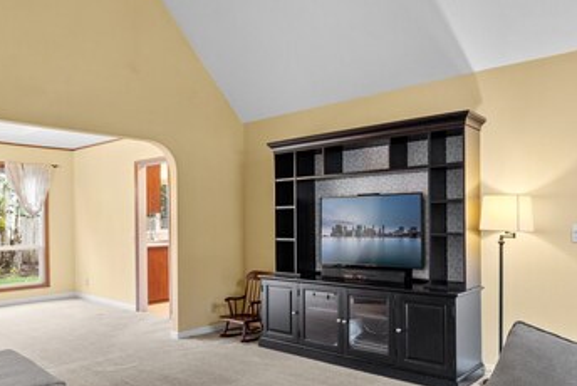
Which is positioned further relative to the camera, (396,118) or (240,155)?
(240,155)

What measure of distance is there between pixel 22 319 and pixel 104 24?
168 inches

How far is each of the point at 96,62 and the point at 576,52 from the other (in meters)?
4.27

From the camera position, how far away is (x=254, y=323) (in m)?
5.28

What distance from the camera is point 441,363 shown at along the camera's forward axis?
3.39 m

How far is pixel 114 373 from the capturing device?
408 cm

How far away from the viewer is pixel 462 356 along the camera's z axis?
3412 millimetres

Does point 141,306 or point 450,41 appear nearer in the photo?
point 450,41

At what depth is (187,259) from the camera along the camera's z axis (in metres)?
5.37

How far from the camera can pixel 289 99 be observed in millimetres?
5286

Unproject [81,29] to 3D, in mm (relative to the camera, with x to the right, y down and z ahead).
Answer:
(-1904, -1514, 4647)

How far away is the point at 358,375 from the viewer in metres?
3.77

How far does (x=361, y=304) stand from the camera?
13.0 feet

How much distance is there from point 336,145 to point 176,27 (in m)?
2.28

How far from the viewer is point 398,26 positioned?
156 inches

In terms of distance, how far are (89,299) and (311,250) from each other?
15.8ft

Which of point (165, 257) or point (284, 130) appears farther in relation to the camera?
point (165, 257)

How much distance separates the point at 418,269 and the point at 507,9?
2231mm

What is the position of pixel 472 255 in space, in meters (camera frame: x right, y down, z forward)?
(1.58, 0.54, 3.71)

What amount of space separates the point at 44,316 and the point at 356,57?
5.65 m

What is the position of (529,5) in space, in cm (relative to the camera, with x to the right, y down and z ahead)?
(178, -137, 328)

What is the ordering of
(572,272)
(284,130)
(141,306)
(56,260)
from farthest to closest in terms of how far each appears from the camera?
1. (56,260)
2. (141,306)
3. (284,130)
4. (572,272)

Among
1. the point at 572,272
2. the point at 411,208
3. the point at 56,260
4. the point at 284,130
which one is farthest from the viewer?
the point at 56,260
